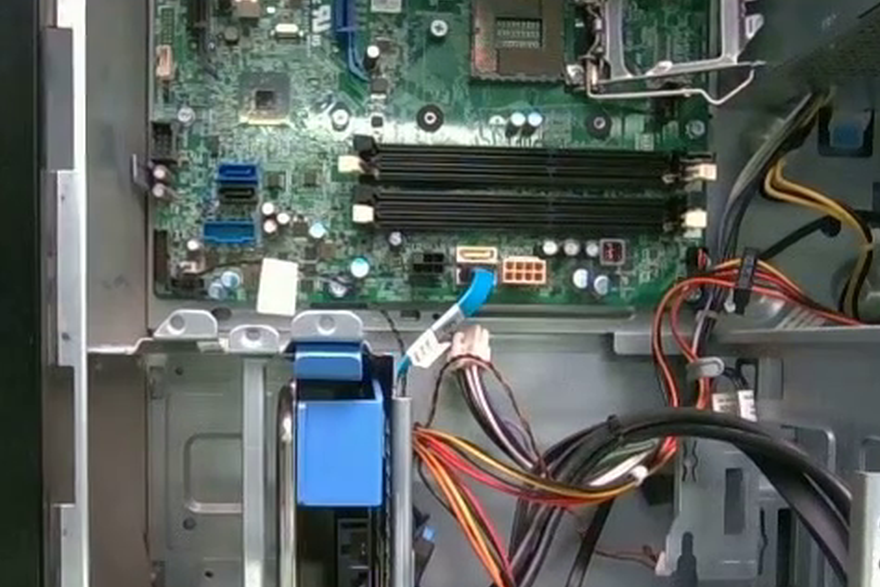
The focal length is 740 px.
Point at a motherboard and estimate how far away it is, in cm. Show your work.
Position in the image: (381, 119)
Edges: (151, 112), (708, 112)
Size in pixels = 708 - 151 = 557 px
True size ≈ 24.5 cm
Distance = focal length × true size / size in pixels = 740 × 24.5 / 557 = 32.5 cm
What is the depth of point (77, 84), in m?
0.167
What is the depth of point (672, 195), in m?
0.323
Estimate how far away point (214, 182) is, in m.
0.317
